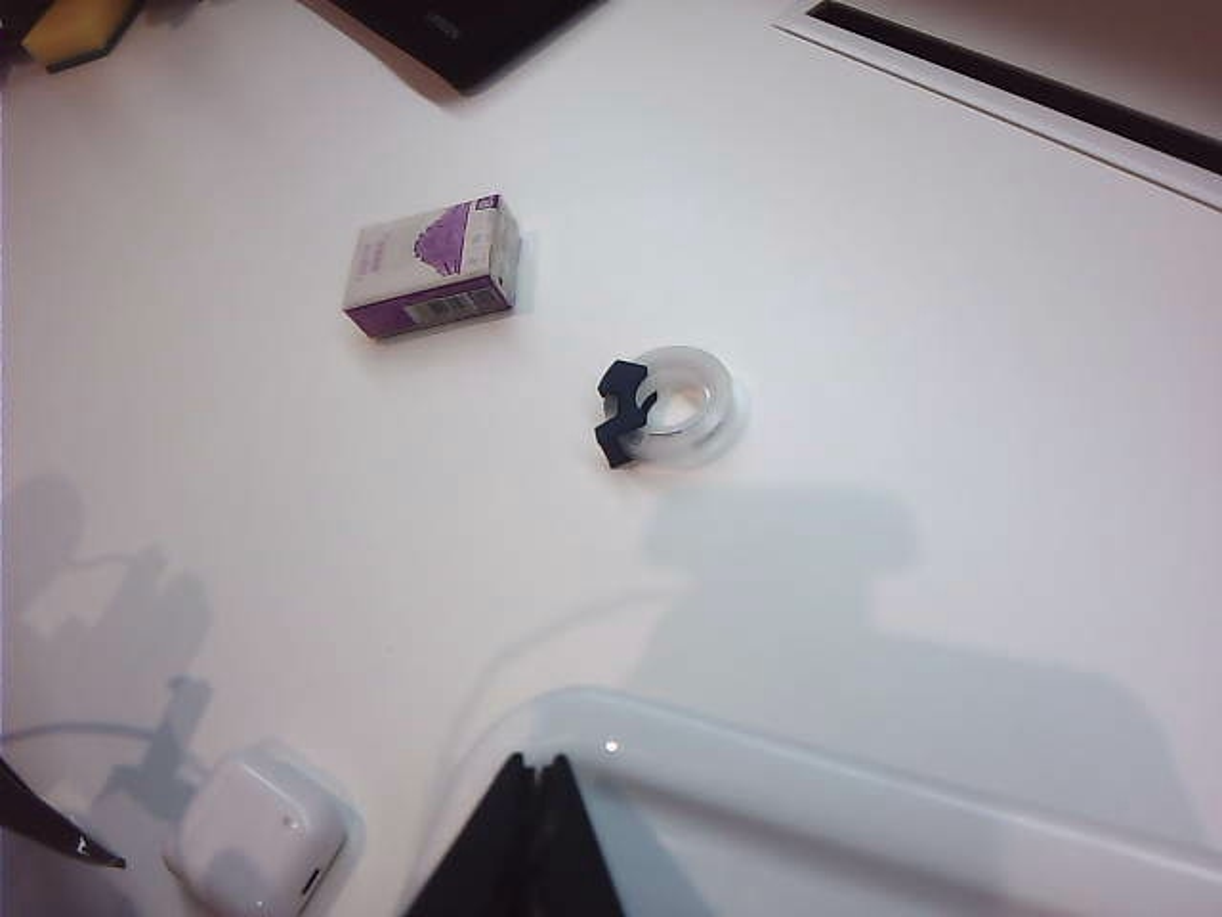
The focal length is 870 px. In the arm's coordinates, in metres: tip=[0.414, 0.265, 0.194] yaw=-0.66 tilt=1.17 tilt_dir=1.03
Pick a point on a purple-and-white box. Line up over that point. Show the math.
Purple-and-white box: at (430, 268)
Where the gripper would land: below the picture
Gap right in the picture ~ -0.126 m
Gap up in the picture ~ 0.267 m
Picture right, in the arm's axes = (cos(yaw), sin(yaw)) = (cos(-0.66), sin(-0.66)) = (0.790, -0.613)
Picture up, in the arm's axes = (-sin(yaw), cos(yaw)) = (0.613, 0.790)
Move = gap right * picture right + gap up * picture up = -0.126 * (0.790, -0.613) + 0.267 * (0.613, 0.790) = (0.064, 0.288) m
Goal = tip + move = (0.414, 0.265) + (0.064, 0.288) = (0.478, 0.553) m
Distance to move = sqrt(0.064**2 + 0.288**2) = 0.295 m
Lined up to begin with (within 0.02 m)? 0.295 >= 0.02, so no
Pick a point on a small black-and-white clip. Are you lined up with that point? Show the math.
Small black-and-white clip: at (659, 405)
Where the gripper would land: below the picture
Gap right in the picture ~ -0.024 m
Gap up in the picture ~ 0.181 m
Picture right, in the arm's axes = (cos(yaw), sin(yaw)) = (cos(-0.66), sin(-0.66)) = (0.790, -0.613)
Picture up, in the arm's axes = (-sin(yaw), cos(yaw)) = (0.613, 0.790)
Move = gap right * picture right + gap up * picture up = -0.024 * (0.790, -0.613) + 0.181 * (0.613, 0.790) = (0.092, 0.158) m
Goal = tip + move = (0.414, 0.265) + (0.092, 0.158) = (0.506, 0.423) m
Distance to move = sqrt(0.092**2 + 0.158**2) = 0.183 m
Lined up (within 0.02 m)? 0.183 >= 0.02, so no
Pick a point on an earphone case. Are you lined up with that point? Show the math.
Earphone case: at (258, 831)
Where the gripper would land: below the picture
Gap right in the picture ~ -0.149 m
Gap up in the picture ~ 0.032 m
Picture right, in the arm's axes = (cos(yaw), sin(yaw)) = (cos(-0.66), sin(-0.66)) = (0.790, -0.613)
Picture up, in the arm's axes = (-sin(yaw), cos(yaw)) = (0.613, 0.790)
Move = gap right * picture right + gap up * picture up = -0.149 * (0.790, -0.613) + 0.032 * (0.613, 0.790) = (-0.098, 0.117) m
Goal = tip + move = (0.414, 0.265) + (-0.098, 0.117) = (0.316, 0.382) m
Distance to move = sqrt((-0.098)**2 + 0.117**2) = 0.153 m
Lined up (within 0.02 m)? 0.153 >= 0.02, so no
